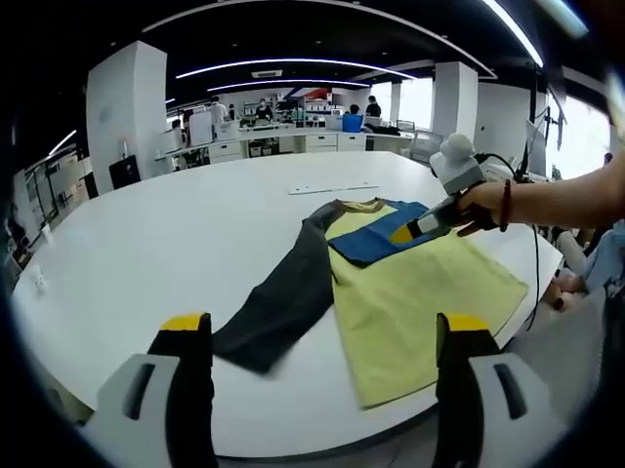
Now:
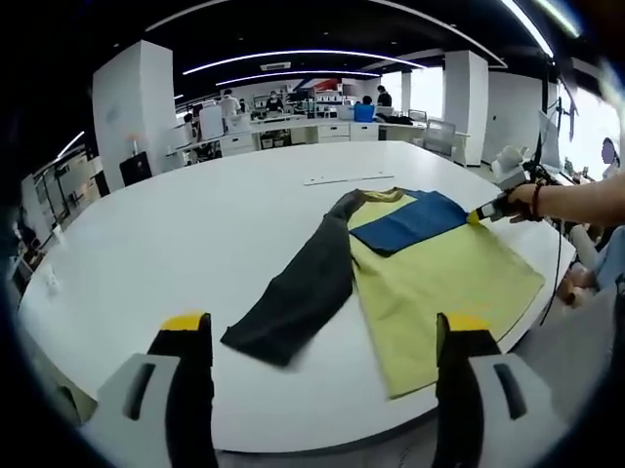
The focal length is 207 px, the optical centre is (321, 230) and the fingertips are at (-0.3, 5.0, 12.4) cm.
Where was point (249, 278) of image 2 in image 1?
[233, 285]
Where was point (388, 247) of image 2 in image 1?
[364, 258]
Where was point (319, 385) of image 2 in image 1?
[298, 393]
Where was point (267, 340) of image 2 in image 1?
[250, 347]
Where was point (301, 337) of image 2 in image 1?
[281, 345]
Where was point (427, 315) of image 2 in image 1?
[402, 325]
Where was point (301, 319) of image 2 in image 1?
[282, 327]
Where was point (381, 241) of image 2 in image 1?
[357, 252]
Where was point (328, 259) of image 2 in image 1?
[309, 268]
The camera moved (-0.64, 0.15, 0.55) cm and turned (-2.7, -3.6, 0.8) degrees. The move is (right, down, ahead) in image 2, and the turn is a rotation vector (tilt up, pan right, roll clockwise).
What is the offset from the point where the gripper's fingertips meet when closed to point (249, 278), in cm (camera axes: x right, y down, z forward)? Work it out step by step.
Match in image 1: (233, 285)
Lens distortion: small
Without the rotation = (233, 285) rotated by (2.7, 3.6, -0.8) degrees = (250, 275)
Parallax in y = 275 - 278 = -3 px, too small to triangulate
Depth ≈ 29.5 cm
Right of the camera ≈ -11.0 cm
Down from the camera ≈ 7.2 cm
From the fingertips = (right, down, depth) - fingertips = (-11.0, 7.2, 29.5) - (-0.3, 5.0, 12.4) = (-10.7, 2.2, 17.1) cm
Would the fingertips close on that exact spot? no
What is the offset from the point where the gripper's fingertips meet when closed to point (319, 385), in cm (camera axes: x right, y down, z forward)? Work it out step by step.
Match in image 1: (298, 393)
Lens distortion: too large to triangulate
Depth ≈ 16.6 cm
Right of the camera ≈ -0.2 cm
Down from the camera ≈ 15.6 cm
From the fingertips = (right, down, depth) - fingertips = (-0.2, 15.6, 16.6) - (-0.3, 5.0, 12.4) = (0.1, 10.6, 4.2) cm
Would the fingertips close on that exact spot? no
